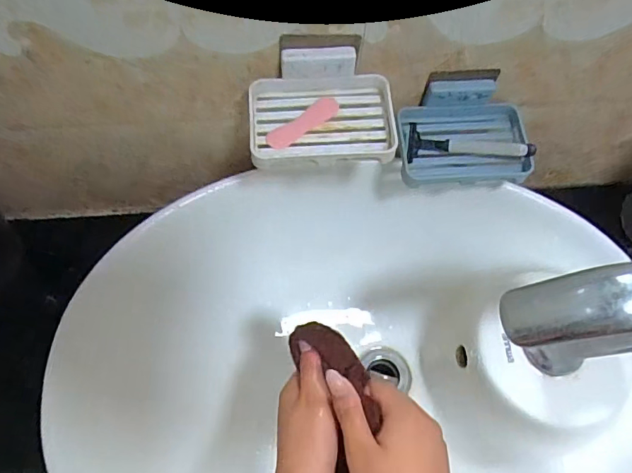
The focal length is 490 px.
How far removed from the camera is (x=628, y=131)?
58.3 centimetres

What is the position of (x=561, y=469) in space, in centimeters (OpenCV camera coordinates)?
(22.3, 21.2, 44.5)

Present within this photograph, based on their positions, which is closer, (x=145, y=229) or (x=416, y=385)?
(x=145, y=229)

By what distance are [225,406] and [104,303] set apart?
17.4 centimetres

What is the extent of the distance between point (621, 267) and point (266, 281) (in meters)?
0.375

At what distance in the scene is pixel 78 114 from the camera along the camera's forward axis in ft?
1.584

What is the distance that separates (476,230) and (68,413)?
17.56 inches

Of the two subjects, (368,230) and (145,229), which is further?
(368,230)

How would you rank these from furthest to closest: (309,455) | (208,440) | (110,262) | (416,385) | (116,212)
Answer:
(116,212), (416,385), (208,440), (110,262), (309,455)

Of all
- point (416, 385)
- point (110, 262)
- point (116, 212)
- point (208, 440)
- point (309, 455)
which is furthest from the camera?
point (116, 212)

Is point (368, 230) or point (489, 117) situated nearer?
point (489, 117)

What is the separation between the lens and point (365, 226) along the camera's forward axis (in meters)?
0.577

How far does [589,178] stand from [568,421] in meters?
0.369

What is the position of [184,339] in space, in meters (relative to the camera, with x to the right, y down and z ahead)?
(-0.140, 0.110, 0.519)

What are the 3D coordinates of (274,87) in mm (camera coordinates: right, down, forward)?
(-38, -136, 448)

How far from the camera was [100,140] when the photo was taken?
0.526 m

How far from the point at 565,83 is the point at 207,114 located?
360 millimetres

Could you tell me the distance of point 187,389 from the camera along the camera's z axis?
51.3 centimetres

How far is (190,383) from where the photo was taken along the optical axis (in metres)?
0.517

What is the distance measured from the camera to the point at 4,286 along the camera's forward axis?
607 millimetres

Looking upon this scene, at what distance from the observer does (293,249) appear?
0.575 meters

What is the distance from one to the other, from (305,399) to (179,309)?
22.4 cm

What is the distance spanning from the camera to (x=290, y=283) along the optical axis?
0.584 metres
